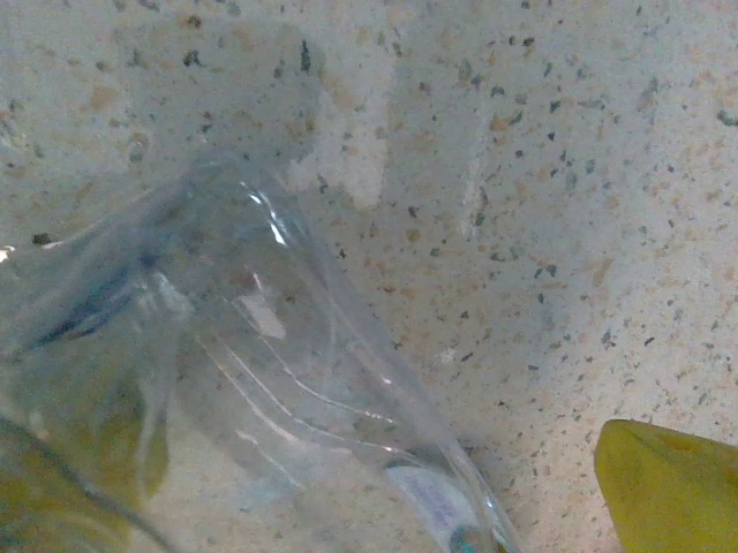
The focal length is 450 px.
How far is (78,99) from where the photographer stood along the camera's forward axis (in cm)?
6.8

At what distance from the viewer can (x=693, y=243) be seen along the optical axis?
0.114 meters

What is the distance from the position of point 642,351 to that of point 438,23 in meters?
0.102

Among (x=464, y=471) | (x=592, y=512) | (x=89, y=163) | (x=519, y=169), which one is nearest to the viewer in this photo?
(x=89, y=163)

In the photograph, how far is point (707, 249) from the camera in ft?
0.382

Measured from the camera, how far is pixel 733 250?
11.9 centimetres

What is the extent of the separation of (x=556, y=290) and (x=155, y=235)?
88 mm

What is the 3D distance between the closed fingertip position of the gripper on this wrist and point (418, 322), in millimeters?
27

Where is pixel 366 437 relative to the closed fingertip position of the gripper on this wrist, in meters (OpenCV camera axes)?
(-0.002, 0.004, 0.013)

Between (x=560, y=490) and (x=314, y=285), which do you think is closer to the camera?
(x=314, y=285)

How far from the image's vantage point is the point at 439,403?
109 mm

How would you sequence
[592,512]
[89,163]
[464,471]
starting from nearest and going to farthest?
[89,163], [464,471], [592,512]

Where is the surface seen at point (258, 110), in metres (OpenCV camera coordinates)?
(-0.019, -0.028, 0.075)

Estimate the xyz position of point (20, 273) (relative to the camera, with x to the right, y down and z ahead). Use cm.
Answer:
(-5.8, 0.0, 7.4)

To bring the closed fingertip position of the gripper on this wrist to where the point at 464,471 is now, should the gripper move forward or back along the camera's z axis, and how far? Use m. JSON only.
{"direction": "forward", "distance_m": 0.027}

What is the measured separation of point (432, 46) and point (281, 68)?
0.027 meters

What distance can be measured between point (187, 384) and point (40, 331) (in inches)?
1.06

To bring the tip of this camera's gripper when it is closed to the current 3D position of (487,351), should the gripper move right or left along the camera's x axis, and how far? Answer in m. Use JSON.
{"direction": "right", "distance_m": 0.027}

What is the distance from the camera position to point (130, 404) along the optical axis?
0.087 meters

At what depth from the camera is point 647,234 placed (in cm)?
10.9

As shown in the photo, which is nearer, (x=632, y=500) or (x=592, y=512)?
(x=632, y=500)

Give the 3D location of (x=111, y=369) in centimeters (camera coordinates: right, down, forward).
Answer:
(-4.8, 1.8, 8.3)

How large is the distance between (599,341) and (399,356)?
5.6 centimetres

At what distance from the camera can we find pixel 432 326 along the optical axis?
0.331 feet

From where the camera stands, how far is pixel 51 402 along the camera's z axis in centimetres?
8.1
